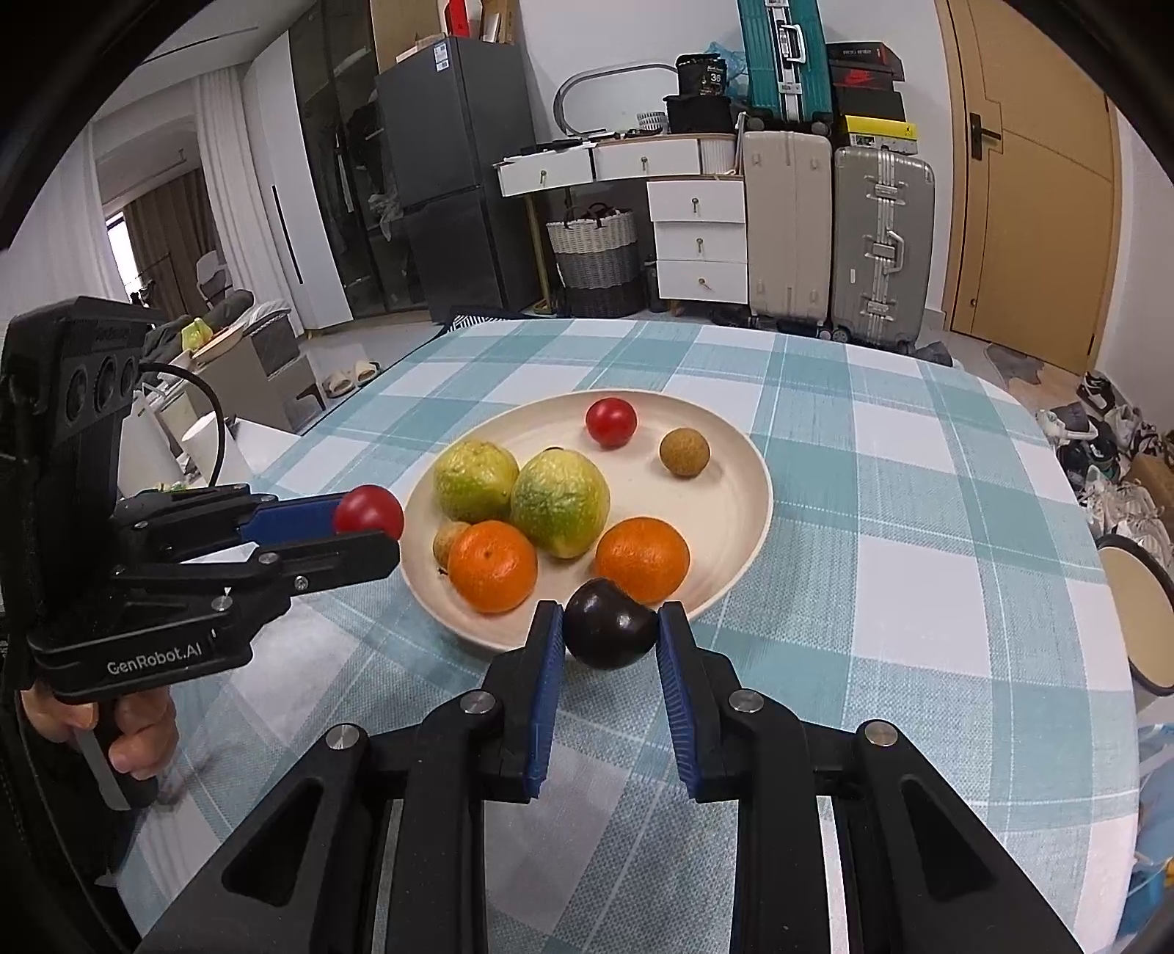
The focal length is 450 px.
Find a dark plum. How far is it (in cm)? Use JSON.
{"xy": [610, 631], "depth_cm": 11.9}
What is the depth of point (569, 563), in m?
0.233
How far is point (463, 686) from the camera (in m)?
0.189
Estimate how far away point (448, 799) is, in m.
0.053
